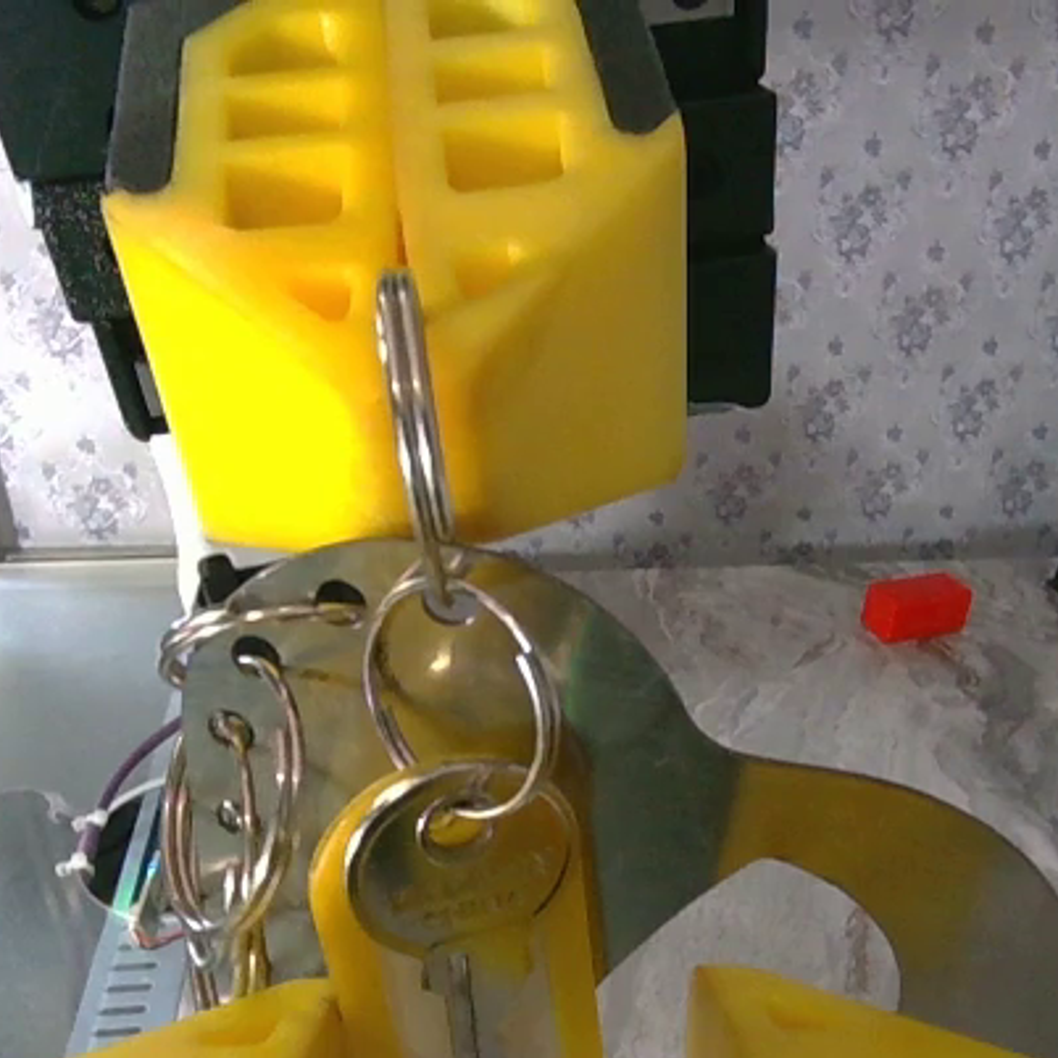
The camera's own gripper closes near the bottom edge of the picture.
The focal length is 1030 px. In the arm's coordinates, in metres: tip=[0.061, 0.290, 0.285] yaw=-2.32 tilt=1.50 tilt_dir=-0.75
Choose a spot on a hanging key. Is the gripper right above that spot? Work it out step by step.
Hanging key: at (459, 961)
Where the gripper would land: (523, 1022)
Offset right in the image ≈ -0.005 m
Offset up in the image ≈ -0.002 m
Image right, in the arm's axes = (cos(yaw), sin(yaw)) = (cos(-2.32), sin(-2.32)) = (-0.681, -0.732)
Image up, in the arm's axes = (-sin(yaw), cos(yaw)) = (0.732, -0.681)
Move = offset right × image right + offset up × image up = -0.005 × (-0.681, -0.732) + (-0.002) × (0.732, -0.681) = (0.002, 0.005) m
Goal = tip + move = (0.061, 0.290) + (0.002, 0.005) = (0.063, 0.295) m
Length of the move = √(0.002² + 0.005²) = 0.005 m
Lined up (within 0.02 m)? 0.005 < 0.02, so yes
